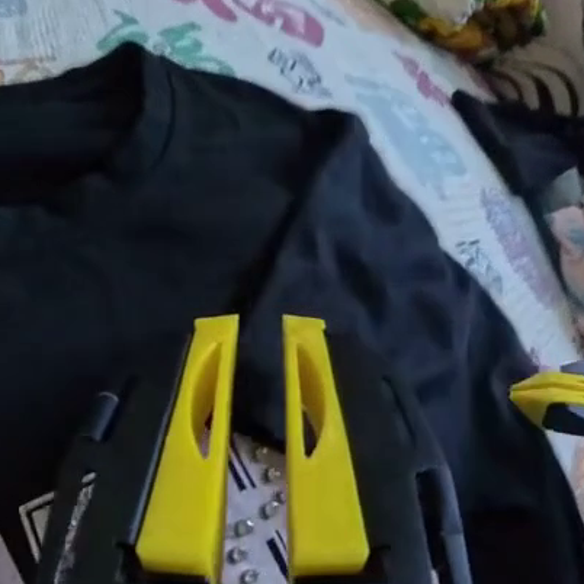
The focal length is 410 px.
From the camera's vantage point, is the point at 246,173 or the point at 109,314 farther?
the point at 246,173

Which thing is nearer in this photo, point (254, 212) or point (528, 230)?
point (254, 212)

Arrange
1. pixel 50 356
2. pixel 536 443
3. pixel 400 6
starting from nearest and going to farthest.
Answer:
pixel 50 356
pixel 536 443
pixel 400 6

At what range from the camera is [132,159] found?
24.4 cm

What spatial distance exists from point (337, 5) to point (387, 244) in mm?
645

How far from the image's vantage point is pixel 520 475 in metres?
0.330

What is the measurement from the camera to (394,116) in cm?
53.8

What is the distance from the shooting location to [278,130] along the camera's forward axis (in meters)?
0.350

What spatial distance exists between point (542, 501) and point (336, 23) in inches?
29.72

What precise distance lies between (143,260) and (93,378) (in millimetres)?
76

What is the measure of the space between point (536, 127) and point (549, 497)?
0.771 meters

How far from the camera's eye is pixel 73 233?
215 mm

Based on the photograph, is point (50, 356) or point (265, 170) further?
point (265, 170)

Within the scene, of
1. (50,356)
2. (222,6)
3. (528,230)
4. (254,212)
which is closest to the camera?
(50,356)

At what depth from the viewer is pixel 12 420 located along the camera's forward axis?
16.5 cm

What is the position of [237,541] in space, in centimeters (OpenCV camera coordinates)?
(-2.8, 13.5, 19.5)

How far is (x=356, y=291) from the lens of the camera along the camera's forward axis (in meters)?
0.309

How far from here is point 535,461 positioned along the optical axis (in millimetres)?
344

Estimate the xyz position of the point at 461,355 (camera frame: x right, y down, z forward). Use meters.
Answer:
(0.150, 0.054, 0.341)

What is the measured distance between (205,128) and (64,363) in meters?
0.199

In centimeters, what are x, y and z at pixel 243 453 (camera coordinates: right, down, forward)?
(-2.7, 9.1, 21.7)

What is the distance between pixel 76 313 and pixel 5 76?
0.227 meters

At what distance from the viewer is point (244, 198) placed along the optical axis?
28.9 centimetres
